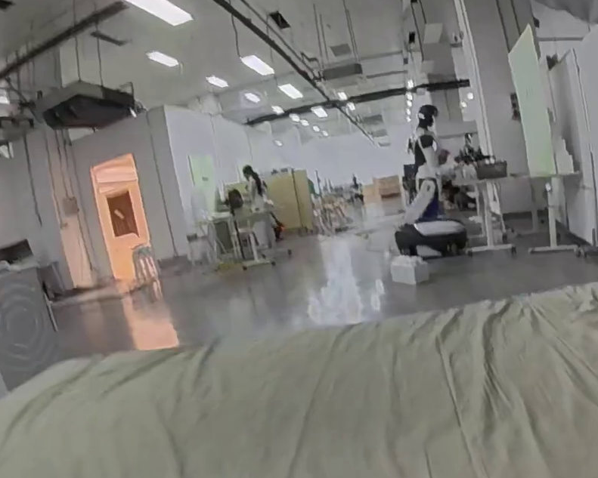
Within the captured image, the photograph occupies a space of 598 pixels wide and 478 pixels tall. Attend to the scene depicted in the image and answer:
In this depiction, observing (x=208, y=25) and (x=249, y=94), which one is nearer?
(x=208, y=25)

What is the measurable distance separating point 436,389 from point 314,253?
5.265m

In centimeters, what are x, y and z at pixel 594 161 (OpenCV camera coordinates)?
(232.7, -71.7, 288.5)

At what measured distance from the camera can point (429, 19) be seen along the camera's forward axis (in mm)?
6886

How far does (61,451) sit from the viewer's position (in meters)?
0.722

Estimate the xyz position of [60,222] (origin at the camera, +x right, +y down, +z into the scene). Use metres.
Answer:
(-4.361, -0.445, 7.197)

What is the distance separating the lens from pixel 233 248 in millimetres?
6975

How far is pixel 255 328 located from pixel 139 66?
6.627m

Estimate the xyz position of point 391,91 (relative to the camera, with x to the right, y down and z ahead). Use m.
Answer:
(1.583, -2.668, 7.318)

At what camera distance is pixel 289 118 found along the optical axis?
777.8cm

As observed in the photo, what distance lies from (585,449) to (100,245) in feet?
27.067

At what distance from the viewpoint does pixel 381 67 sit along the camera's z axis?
763.2 cm

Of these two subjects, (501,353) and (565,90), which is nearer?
(501,353)

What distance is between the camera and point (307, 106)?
7758 mm

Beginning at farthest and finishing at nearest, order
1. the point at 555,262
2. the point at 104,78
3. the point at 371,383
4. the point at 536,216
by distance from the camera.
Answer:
the point at 104,78 > the point at 536,216 > the point at 555,262 > the point at 371,383

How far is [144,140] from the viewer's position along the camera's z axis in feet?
24.419

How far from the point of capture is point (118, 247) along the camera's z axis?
7.635 m

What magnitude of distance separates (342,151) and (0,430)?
23.701 ft

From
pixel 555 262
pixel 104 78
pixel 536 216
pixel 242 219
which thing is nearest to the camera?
pixel 555 262

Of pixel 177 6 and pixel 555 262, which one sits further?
pixel 177 6

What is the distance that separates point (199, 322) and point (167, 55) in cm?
610.4

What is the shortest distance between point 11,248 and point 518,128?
829.4cm

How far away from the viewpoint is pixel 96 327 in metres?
4.456
